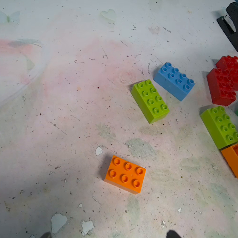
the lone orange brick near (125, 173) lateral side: right
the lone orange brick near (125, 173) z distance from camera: 20.2 centimetres
